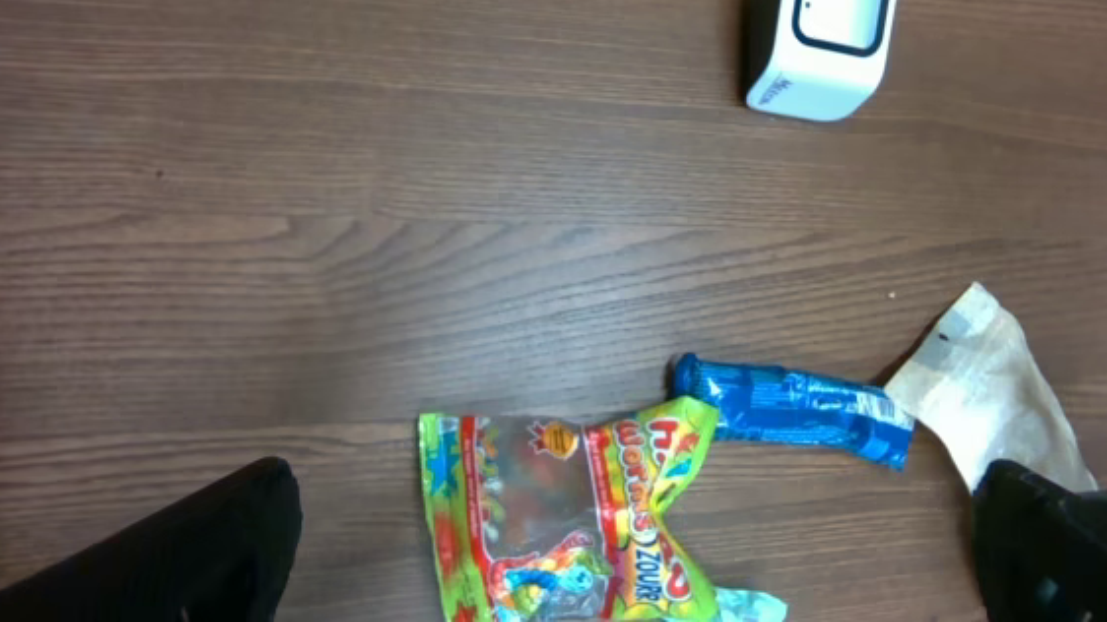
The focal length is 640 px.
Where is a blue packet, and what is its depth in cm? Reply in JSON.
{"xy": [784, 406], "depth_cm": 42.0}
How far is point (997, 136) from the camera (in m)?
0.559
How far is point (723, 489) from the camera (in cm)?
43.2
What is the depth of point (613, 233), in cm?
44.3
